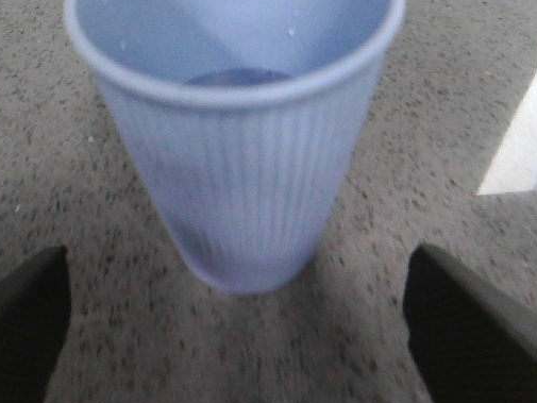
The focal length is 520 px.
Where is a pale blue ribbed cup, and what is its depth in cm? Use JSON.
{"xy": [233, 31], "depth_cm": 17.6}
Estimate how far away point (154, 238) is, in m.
0.21
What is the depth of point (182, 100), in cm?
10.5
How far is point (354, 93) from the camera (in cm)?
11.4
